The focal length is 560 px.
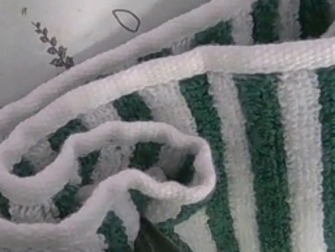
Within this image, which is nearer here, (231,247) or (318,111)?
(318,111)

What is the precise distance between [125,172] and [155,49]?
3.4 cm

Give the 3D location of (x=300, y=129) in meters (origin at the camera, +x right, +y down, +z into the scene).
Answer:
(0.029, 0.001, 0.134)

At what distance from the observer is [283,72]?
12.6 cm

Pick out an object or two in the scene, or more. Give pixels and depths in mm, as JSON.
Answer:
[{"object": "towel", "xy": [296, 133], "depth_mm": 135}]

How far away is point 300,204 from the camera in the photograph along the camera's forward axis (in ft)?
0.485

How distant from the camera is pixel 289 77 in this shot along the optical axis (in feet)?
0.414

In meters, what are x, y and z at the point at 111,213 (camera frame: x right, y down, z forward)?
(-0.012, 0.018, 0.117)

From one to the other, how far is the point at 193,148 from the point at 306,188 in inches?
1.25

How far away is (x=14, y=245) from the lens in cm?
11.1

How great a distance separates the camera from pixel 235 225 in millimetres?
157

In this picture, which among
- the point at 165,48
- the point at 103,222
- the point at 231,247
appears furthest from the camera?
the point at 231,247

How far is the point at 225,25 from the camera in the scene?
0.467 ft

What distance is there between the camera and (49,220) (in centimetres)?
11.7

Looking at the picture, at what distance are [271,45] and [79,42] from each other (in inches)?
1.66

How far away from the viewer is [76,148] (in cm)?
12.1
